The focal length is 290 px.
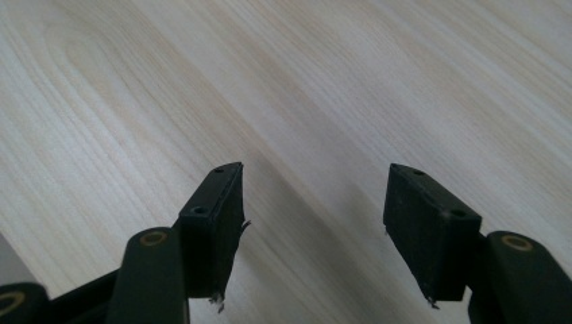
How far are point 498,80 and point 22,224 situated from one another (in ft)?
0.712

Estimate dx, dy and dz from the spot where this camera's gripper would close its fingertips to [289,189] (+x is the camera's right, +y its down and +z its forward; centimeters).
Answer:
(-0.7, 0.5, 1.2)

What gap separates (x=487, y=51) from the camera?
0.134 metres

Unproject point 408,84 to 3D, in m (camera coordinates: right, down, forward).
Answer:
(0.055, -0.035, 0.132)

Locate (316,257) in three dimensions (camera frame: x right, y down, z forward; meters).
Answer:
(0.013, 0.039, 0.120)

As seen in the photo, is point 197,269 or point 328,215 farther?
point 328,215

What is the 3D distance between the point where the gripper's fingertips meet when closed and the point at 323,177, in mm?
14

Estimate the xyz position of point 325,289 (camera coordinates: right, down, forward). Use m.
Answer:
(0.016, 0.051, 0.118)

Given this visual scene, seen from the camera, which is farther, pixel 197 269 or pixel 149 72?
pixel 149 72

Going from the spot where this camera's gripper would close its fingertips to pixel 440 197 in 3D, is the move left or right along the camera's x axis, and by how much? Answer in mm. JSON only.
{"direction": "right", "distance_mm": 30}

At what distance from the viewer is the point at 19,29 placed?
0.137 metres

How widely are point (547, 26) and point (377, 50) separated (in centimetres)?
8.0

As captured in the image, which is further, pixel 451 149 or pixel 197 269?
pixel 451 149

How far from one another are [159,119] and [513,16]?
17.0 cm

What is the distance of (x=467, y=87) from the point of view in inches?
5.17

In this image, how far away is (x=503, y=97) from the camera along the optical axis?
5.14 inches

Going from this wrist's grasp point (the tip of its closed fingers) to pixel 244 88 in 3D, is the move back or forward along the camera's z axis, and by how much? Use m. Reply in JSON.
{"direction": "forward", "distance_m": 0.019}

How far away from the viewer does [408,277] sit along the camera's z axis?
118 millimetres

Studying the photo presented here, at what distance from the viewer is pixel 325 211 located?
0.123 metres

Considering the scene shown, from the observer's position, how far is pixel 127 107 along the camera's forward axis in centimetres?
13.0

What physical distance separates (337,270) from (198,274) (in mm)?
68

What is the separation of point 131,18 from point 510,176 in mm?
185

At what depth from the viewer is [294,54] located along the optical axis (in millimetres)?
134

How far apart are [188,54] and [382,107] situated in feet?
0.299

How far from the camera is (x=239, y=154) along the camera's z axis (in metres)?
0.127
